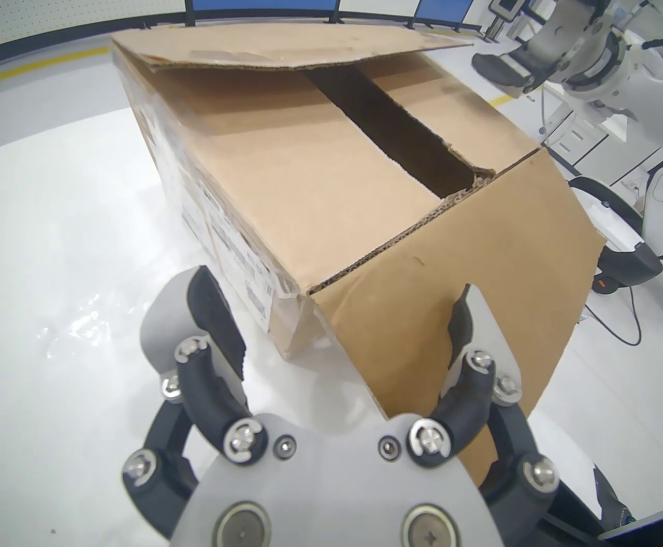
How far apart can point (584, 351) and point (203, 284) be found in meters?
1.71

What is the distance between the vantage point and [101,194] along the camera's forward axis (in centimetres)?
26.9

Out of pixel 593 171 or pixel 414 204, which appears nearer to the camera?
pixel 414 204

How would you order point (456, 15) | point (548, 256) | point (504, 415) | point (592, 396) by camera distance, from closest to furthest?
point (504, 415) < point (548, 256) < point (592, 396) < point (456, 15)

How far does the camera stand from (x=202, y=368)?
72 mm

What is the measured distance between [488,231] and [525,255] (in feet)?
0.11

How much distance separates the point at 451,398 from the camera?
0.229 feet

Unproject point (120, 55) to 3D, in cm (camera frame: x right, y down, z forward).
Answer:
(-14.2, -14.1, 14.5)

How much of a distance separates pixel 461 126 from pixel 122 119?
0.44m

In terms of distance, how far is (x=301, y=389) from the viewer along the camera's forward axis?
0.23 m

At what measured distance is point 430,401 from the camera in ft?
0.35

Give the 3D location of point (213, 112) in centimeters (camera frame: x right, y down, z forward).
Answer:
(-7.1, -9.0, 13.4)

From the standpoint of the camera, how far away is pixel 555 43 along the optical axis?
20.9 centimetres

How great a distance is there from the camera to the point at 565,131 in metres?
2.06

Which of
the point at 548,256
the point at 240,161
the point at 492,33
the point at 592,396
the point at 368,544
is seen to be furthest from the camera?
the point at 492,33

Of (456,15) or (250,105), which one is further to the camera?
(456,15)

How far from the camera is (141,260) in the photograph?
24.7 centimetres

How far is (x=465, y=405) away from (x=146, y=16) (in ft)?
8.57

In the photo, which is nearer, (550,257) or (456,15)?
(550,257)

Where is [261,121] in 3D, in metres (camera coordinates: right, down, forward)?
(-0.045, -0.087, 0.139)

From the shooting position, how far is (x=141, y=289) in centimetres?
23.5

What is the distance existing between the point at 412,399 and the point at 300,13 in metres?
3.19

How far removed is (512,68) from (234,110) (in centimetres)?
27.2
